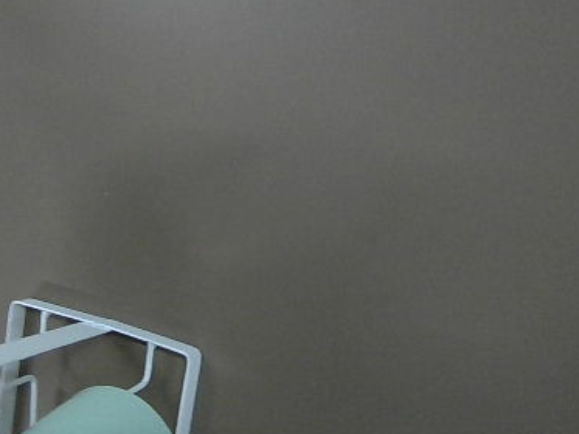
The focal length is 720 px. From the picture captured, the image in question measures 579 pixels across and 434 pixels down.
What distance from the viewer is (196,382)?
474mm

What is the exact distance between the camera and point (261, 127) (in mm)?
438

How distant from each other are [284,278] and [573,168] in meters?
0.17

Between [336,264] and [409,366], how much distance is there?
6.9cm

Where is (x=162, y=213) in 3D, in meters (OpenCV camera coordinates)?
(-0.084, -0.002, 0.472)

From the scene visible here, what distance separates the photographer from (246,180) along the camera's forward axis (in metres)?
0.45

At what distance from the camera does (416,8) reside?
1.302 feet

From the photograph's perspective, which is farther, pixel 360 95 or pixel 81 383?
pixel 81 383

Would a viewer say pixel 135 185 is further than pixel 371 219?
Yes

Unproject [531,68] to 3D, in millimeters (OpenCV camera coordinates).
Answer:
(122, -76, 378)

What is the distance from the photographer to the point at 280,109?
432mm

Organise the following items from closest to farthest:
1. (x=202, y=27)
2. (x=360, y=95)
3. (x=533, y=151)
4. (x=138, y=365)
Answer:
(x=533, y=151) < (x=360, y=95) < (x=202, y=27) < (x=138, y=365)

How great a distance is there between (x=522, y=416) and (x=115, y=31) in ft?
1.11

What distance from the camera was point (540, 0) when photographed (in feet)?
1.23

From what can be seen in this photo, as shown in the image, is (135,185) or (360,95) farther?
(135,185)

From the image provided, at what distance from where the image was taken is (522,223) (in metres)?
0.39

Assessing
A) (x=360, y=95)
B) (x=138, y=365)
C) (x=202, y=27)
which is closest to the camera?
(x=360, y=95)

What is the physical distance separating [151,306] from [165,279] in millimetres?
22

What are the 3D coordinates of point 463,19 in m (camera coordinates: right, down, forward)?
(0.092, -0.105, 0.388)

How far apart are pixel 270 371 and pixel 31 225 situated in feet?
0.69

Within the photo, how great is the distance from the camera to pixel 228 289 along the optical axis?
45.8 cm

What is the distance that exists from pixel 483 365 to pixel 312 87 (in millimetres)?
179

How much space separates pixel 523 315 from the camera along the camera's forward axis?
1.277 ft
